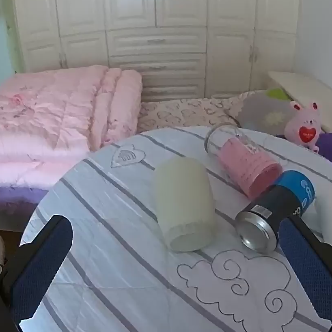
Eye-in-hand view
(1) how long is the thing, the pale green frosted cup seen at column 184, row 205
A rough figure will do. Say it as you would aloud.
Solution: one hundred nineteen millimetres
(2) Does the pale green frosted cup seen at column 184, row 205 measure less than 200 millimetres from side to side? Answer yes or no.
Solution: yes
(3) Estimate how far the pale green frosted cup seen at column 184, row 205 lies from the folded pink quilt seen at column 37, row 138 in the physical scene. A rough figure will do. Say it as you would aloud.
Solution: seven hundred eighteen millimetres
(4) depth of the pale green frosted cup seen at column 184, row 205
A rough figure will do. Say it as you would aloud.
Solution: two hundred seventy-eight millimetres
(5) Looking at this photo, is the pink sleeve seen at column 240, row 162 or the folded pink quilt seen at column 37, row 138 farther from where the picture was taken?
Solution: the folded pink quilt
